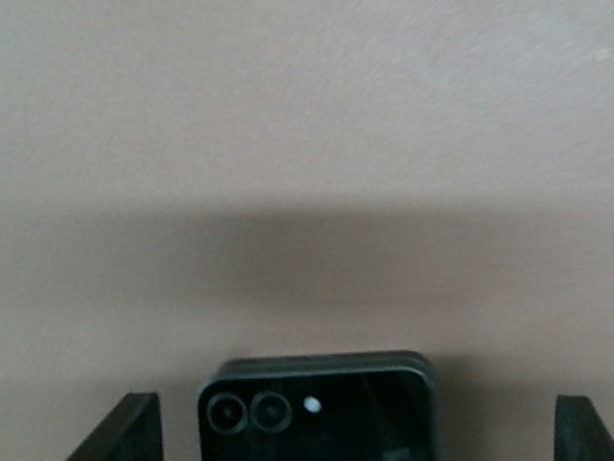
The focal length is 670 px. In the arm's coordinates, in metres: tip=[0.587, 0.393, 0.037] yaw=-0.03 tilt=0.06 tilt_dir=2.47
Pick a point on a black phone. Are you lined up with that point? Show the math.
Black phone: pixel (317, 442)
Where the gripper would land: (367, 377)
Gap right in the image ≈ -0.014 m
Gap up in the image ≈ -0.018 m
Image right, in the arm's axes = (cos(yaw), sin(yaw)) = (cos(-0.03), sin(-0.03)) = (1.000, -0.030)
Image up, in the arm's axes = (-sin(yaw), cos(yaw)) = (0.030, 1.000)
Move = gap right * image right + gap up * image up = -0.014 * (1.000, -0.030) + (-0.018) * (0.030, 1.000) = (-0.015, -0.018) m
Target = tip + move = (0.587, 0.393) + (-0.015, -0.018) = (0.572, 0.375) m
Distance to move = sqrt((-0.015)^2 + (-0.018)^2) = 0.023 m
Lined up (within 0.02 m)? 0.023 >= 0.02, so no
